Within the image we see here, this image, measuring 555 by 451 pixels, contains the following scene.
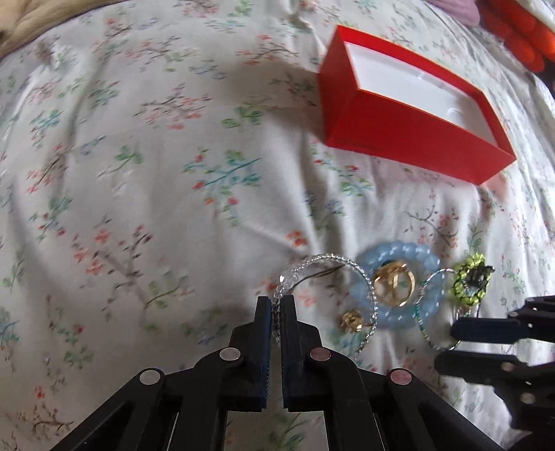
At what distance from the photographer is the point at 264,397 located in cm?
6.4

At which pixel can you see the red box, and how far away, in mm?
(398, 115), 138 mm

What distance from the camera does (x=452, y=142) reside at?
0.152 m

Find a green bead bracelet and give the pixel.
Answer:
(466, 281)

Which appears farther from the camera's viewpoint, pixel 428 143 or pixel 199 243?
pixel 428 143

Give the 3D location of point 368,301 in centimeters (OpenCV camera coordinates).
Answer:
(5.6, 4.2, 14.6)

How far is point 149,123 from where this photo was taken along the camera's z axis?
15.7 cm

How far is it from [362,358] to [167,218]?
0.143 m

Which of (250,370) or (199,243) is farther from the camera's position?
(199,243)

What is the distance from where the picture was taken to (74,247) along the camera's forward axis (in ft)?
0.416

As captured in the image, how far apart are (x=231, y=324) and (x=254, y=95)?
0.162 metres

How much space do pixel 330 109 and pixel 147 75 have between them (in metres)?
0.161

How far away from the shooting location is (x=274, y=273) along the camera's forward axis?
0.140 meters

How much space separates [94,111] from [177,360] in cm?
20.8

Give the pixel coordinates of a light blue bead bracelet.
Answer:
(398, 281)

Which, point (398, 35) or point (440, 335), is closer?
point (440, 335)

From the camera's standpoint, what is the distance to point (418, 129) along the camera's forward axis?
147 mm

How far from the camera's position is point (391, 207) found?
16.9cm

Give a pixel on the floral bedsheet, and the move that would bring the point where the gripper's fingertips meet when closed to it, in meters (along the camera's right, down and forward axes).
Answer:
[156,173], offset (-0.078, -0.073, 0.017)

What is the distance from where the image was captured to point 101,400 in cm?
10.2

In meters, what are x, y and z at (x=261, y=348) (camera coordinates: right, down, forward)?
(-0.006, 0.040, 0.083)

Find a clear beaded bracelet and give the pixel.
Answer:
[312,265]
